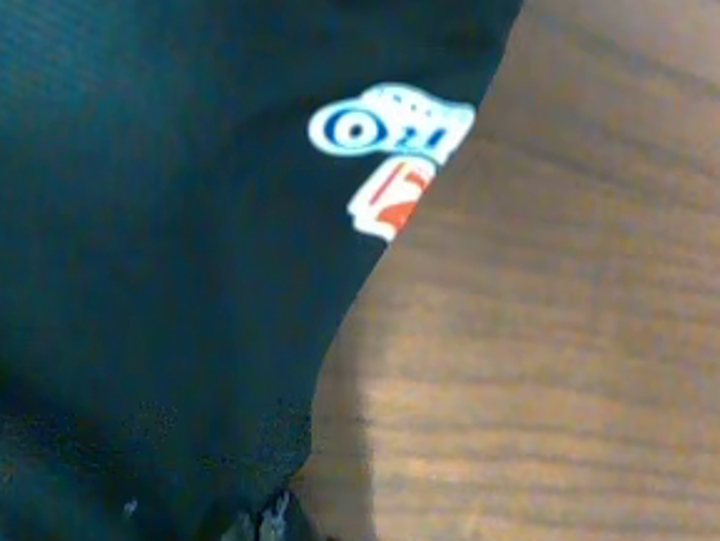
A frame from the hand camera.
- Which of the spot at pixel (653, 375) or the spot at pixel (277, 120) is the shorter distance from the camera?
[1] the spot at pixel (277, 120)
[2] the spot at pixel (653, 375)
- [1] the spot at pixel (277, 120)
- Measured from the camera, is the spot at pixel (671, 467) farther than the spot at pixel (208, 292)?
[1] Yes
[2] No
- [1] Yes
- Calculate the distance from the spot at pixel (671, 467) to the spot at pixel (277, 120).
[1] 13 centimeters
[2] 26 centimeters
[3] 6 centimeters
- [1] 13 centimeters
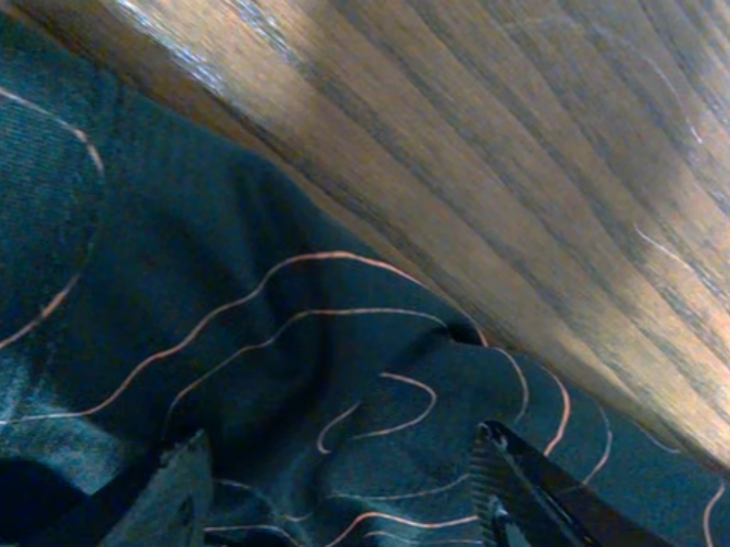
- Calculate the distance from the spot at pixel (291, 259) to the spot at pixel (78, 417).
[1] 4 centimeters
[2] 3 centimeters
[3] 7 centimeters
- [1] 4 centimeters
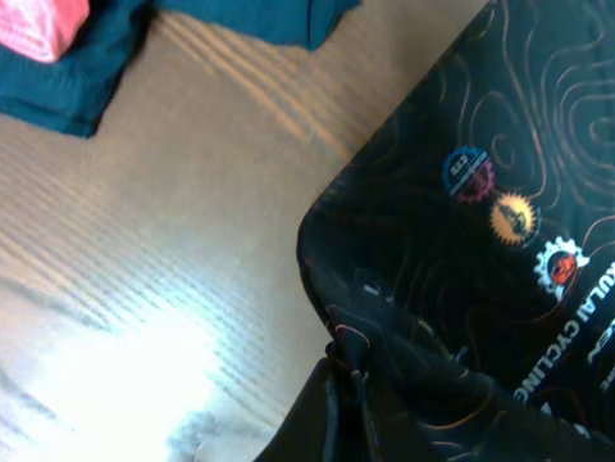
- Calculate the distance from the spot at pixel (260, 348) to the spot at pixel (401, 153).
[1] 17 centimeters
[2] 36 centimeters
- [1] 17 centimeters
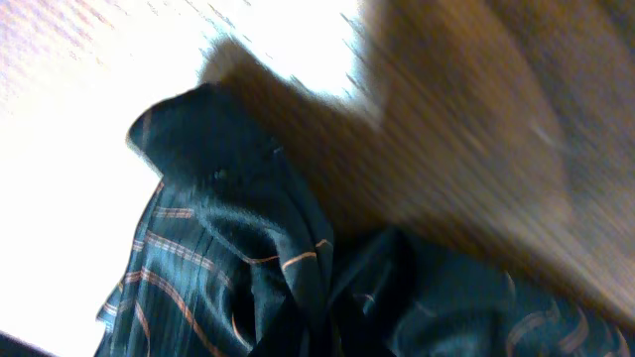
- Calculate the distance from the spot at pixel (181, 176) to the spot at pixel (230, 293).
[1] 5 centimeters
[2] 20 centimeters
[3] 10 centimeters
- [1] 5 centimeters
